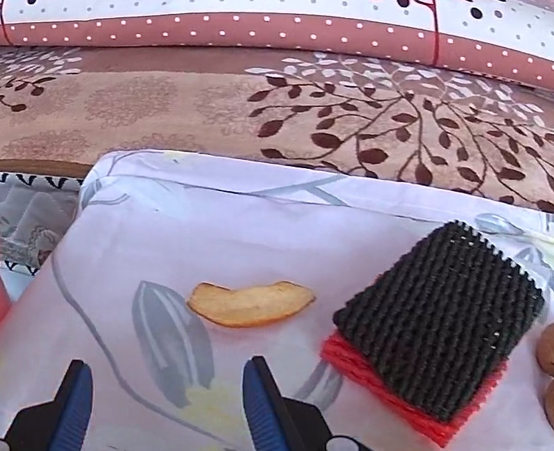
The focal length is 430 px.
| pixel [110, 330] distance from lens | 22.3 cm |
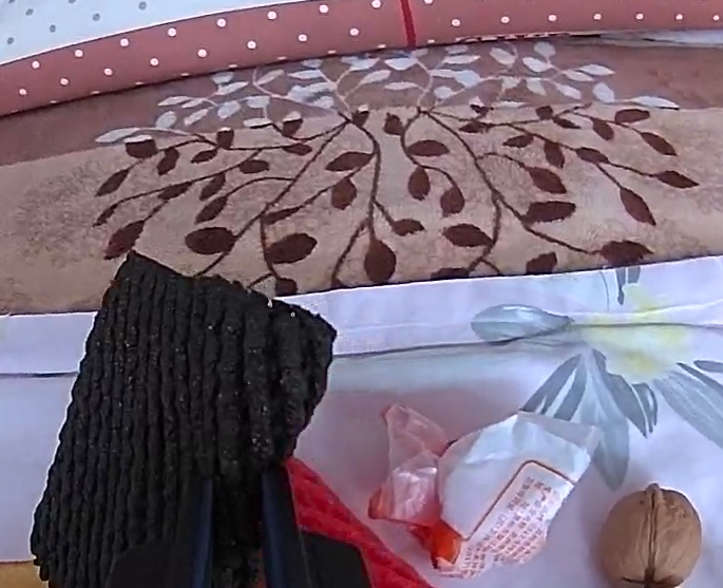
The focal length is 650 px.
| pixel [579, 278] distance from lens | 29.1 cm |
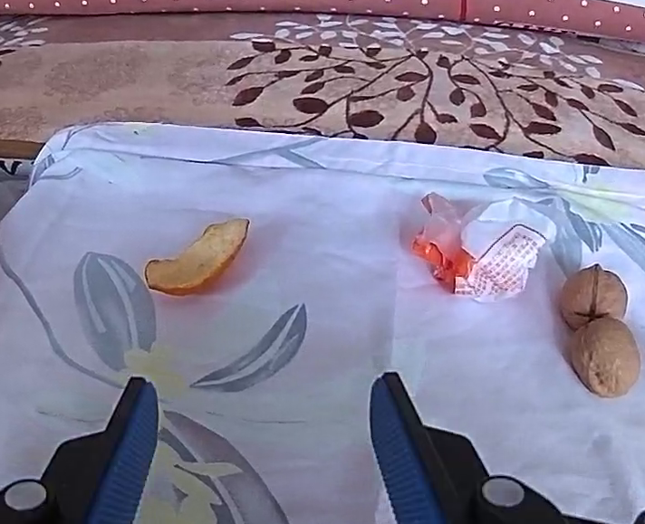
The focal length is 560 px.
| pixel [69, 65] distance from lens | 47.0 cm |
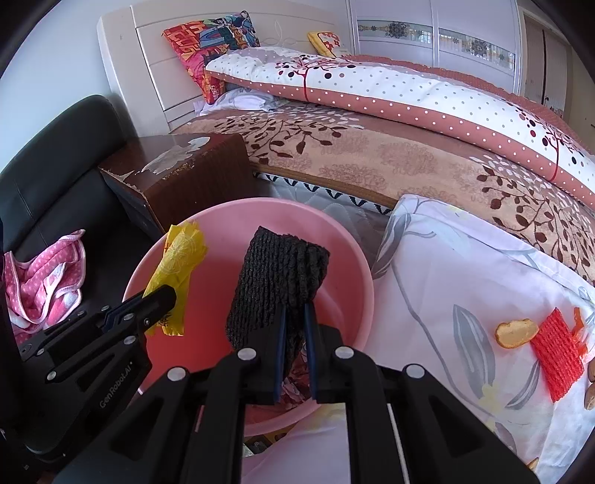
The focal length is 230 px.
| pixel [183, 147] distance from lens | 31.9 cm |
